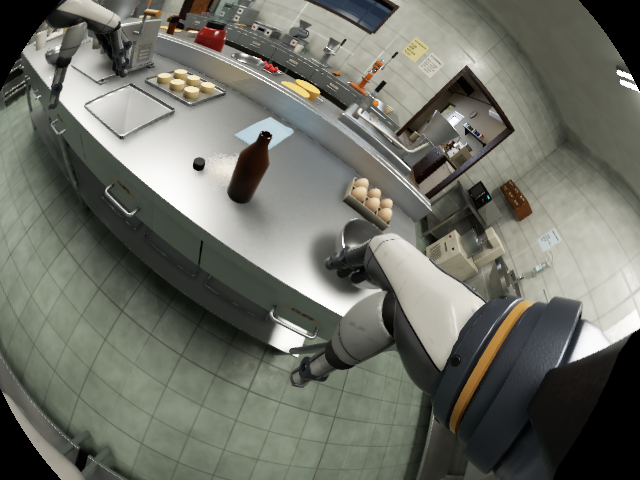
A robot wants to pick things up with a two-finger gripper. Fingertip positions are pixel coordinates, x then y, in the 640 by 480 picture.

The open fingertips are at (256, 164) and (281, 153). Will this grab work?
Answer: No

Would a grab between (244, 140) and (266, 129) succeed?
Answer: No

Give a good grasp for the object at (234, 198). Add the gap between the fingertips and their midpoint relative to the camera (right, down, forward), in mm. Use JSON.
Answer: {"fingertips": [[247, 136], [277, 159]], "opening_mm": 70, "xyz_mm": [-97, -154, 323]}

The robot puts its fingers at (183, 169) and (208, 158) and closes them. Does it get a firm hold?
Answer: Yes

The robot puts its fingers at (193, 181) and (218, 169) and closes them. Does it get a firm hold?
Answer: No

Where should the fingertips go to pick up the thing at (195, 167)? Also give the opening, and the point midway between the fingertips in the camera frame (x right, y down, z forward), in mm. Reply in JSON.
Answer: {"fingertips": [[188, 165], [208, 167]], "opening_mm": 44, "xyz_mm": [-250, -151, 370]}

